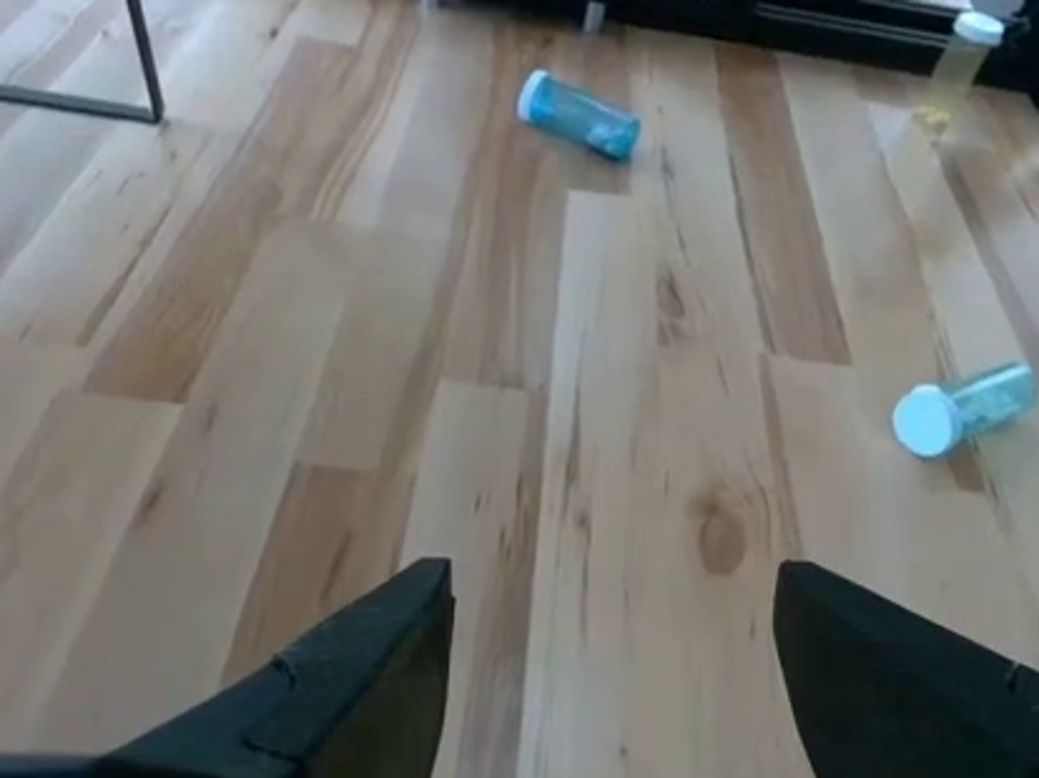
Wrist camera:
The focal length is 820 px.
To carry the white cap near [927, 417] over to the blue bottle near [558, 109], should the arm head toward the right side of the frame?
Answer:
No
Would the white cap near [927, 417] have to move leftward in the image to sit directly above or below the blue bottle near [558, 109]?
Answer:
Yes
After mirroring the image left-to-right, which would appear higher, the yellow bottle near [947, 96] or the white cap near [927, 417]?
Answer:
The yellow bottle
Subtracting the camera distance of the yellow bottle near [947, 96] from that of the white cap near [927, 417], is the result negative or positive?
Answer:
Negative
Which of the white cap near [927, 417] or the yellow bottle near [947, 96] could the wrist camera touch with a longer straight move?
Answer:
The yellow bottle
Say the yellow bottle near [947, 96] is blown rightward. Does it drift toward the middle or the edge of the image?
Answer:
The edge
